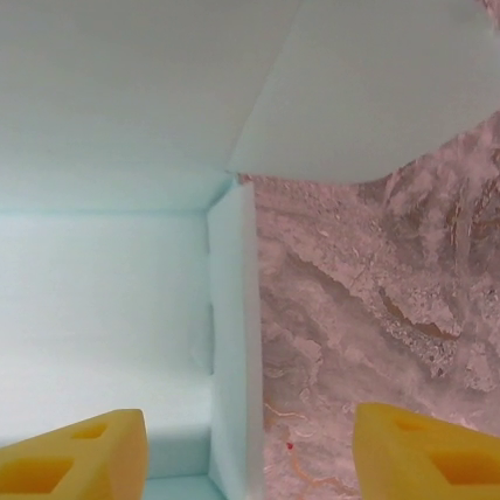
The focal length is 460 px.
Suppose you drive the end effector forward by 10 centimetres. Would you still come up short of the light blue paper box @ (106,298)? No.
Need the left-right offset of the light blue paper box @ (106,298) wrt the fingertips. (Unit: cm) From here, 5.2 centimetres to the left.
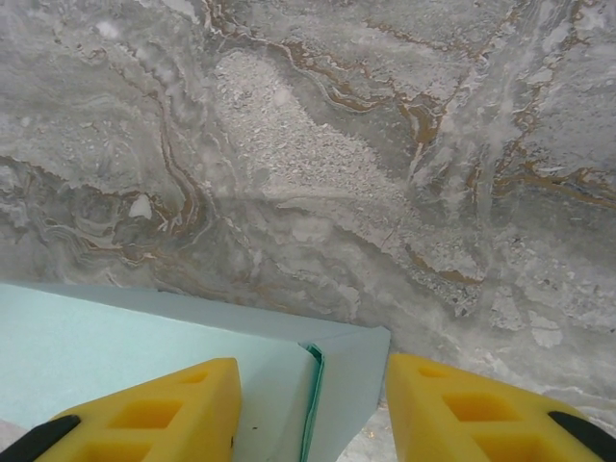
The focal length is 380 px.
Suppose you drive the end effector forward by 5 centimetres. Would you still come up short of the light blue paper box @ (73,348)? No.
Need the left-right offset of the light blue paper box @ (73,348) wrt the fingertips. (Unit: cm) From here, 7.7 centimetres to the left.
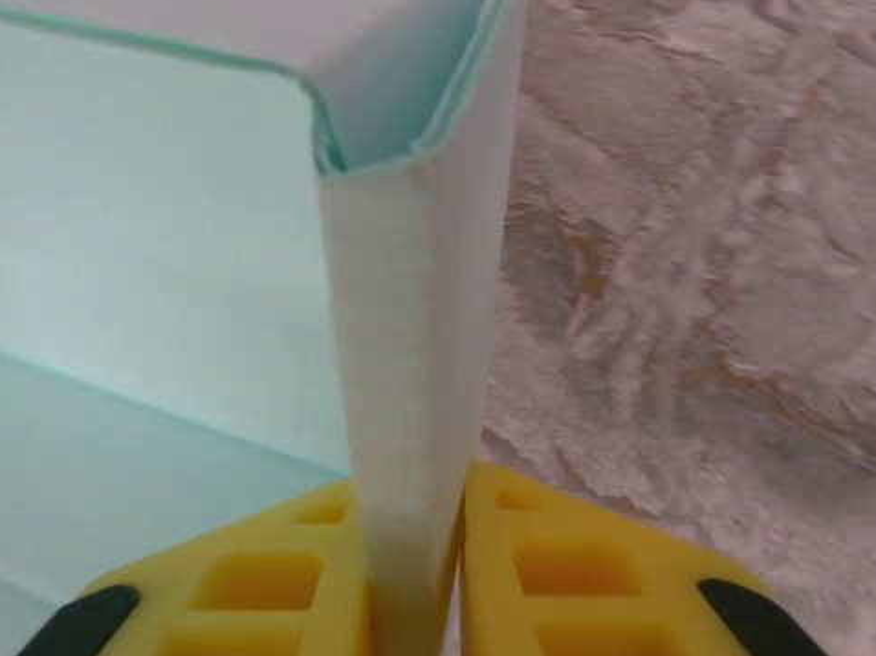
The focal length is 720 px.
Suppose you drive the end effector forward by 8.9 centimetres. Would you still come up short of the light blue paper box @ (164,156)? No.
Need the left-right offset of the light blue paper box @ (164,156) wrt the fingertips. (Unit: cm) From here, 4.3 centimetres to the left.
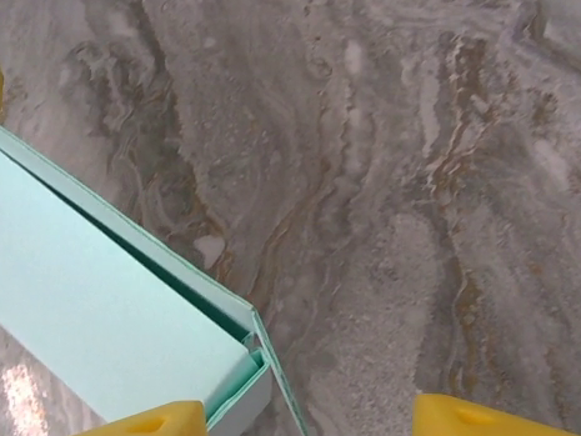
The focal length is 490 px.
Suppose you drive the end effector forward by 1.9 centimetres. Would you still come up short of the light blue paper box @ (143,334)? Yes.
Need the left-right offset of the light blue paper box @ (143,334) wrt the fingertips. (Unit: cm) From here, 4.6 centimetres to the left.
